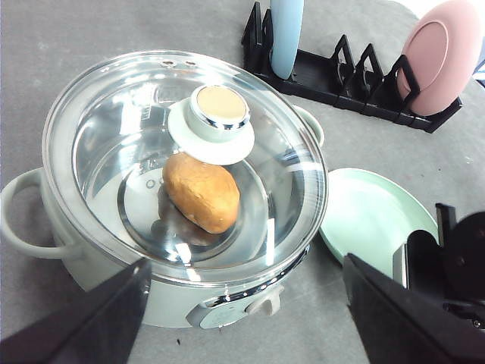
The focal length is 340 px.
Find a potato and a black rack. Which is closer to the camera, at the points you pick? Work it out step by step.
Potato: at (201, 192), depth ≈ 32.6 cm
Black rack: at (341, 80), depth ≈ 65.8 cm
Compare the depths: 32.6 < 65.8
Closer: potato
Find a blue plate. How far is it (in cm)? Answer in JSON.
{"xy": [287, 34], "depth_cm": 49.2}
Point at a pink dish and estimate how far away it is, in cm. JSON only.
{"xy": [439, 53], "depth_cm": 59.6}
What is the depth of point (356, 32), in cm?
85.4
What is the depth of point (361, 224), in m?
0.511
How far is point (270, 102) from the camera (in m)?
0.375
